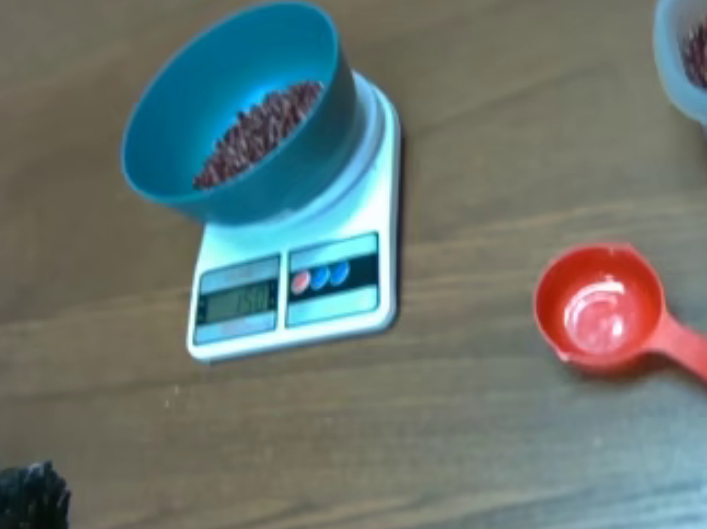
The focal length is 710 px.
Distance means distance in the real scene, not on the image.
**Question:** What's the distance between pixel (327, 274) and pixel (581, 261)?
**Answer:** approx. 16.7 centimeters

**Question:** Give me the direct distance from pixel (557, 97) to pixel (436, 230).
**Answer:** approx. 12.4 centimeters

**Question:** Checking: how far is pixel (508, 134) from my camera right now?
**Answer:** approx. 47.2 centimeters

